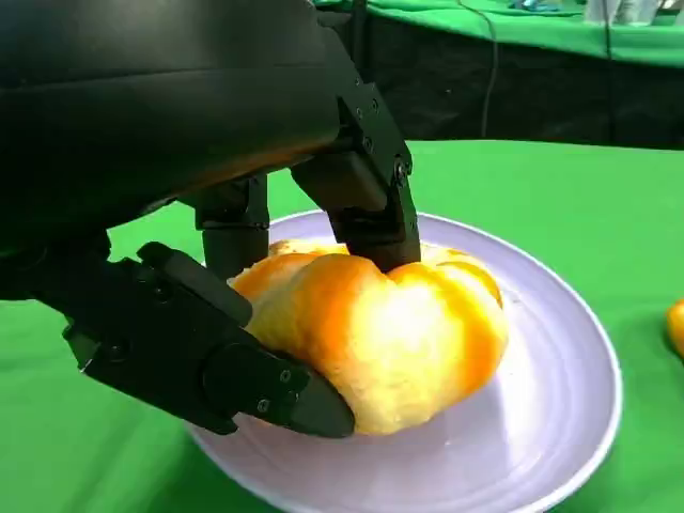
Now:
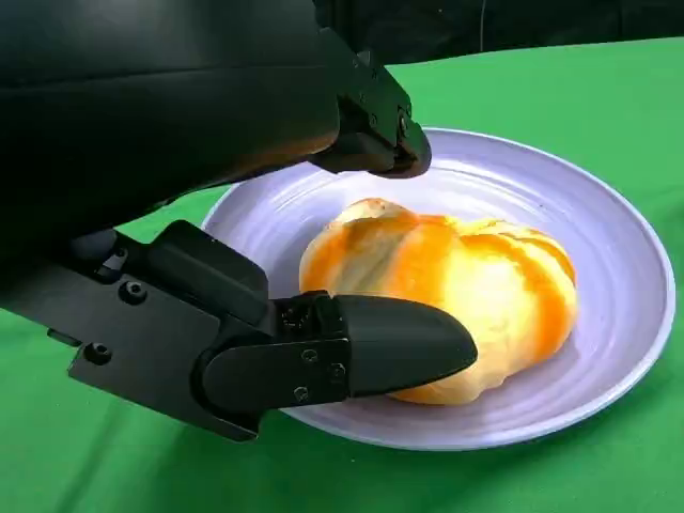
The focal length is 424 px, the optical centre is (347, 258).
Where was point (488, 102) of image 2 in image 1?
[478, 189]
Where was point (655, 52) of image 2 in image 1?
[636, 163]
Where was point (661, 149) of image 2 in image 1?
[629, 258]
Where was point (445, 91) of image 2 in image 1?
[439, 172]
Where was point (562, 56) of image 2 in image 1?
[553, 153]
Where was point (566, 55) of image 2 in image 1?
[557, 153]
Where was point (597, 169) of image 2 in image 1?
[569, 270]
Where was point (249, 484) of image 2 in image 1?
out of view
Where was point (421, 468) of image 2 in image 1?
out of view
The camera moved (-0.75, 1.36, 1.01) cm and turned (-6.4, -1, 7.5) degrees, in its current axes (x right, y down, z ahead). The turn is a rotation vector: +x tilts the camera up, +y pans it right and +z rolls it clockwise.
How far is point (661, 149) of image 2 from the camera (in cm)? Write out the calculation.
Same point in image 1: (629, 258)
Lens distortion: small
Without the rotation = (629, 258) rotated by (6.4, 1, -7.5) degrees = (637, 172)
Shift in x = 637 - 661 = -24 px
Pixels from centre = 637 - 347 = 290 px
Depth = (focal length * move right - pixels from centre * move ahead) / shift = (424 * (-0.75) - 290 * 1.01) / (-24) = (-318 - 292.9) / (-24) = -610.9 / (-24) = 25.5 cm
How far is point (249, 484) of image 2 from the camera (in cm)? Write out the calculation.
Same point in image 1: out of view, so can't triangulate
Depth: about 13.2 cm
